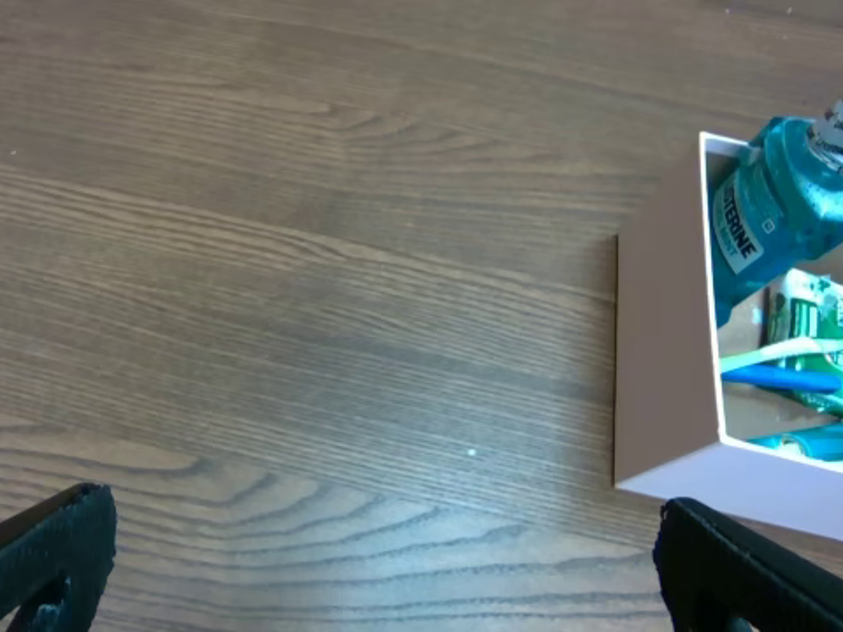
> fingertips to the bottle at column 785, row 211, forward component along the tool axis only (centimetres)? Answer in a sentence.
The axial distance from the jaws to the bottle at column 785, row 211 is 20.1 centimetres.
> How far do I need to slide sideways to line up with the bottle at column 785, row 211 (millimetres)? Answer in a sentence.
The arm's lateral step to align the jaws with the bottle at column 785, row 211 is 197 millimetres right.
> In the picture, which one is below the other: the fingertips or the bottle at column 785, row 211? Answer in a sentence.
In the picture, the fingertips are below the bottle at column 785, row 211.
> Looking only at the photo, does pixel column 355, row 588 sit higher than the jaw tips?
No.
